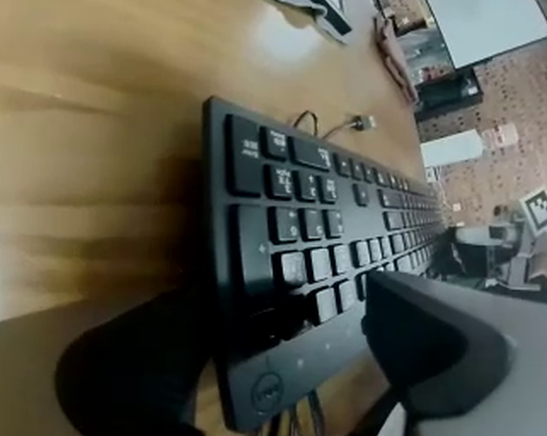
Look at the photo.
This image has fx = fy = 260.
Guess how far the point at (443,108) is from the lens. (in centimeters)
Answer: 250.1 cm
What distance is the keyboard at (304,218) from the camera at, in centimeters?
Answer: 11.8 cm
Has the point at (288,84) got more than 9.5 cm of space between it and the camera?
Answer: yes
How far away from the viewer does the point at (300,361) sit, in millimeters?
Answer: 109 mm
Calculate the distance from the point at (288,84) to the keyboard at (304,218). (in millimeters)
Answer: 105 mm
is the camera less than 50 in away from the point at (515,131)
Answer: no
